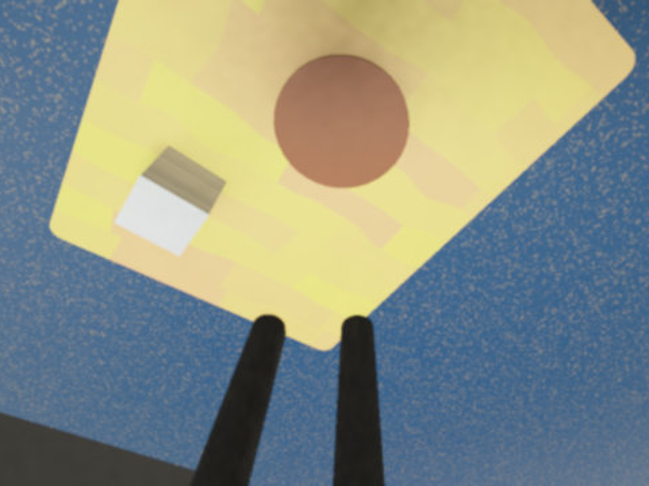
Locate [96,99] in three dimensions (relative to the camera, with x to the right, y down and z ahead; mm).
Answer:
(-146, -93, 268)

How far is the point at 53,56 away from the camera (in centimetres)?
25.5

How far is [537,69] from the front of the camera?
231 mm

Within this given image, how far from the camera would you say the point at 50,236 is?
0.344 meters

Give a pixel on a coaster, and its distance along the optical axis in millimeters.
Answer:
(341, 122), 259 millimeters

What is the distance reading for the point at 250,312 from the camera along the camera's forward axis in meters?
0.384

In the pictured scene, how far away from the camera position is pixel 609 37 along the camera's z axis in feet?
0.712

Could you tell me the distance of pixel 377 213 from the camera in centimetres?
30.5

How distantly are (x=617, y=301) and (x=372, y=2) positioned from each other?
1.135 ft

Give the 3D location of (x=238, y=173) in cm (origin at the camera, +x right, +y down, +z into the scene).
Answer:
(-6.1, -5.1, 29.3)

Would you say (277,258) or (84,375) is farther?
(84,375)

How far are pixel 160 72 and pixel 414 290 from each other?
0.261 metres

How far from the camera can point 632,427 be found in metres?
0.484

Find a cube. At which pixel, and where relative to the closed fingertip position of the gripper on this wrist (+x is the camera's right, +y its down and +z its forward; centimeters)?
[171,200], offset (-9.3, -5.0, 15.2)

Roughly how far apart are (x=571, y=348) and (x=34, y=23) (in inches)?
20.46

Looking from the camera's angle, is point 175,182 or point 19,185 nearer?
point 175,182

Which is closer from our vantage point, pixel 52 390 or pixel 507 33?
pixel 507 33

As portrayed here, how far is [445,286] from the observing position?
13.80 inches

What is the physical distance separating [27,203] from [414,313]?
1.102ft
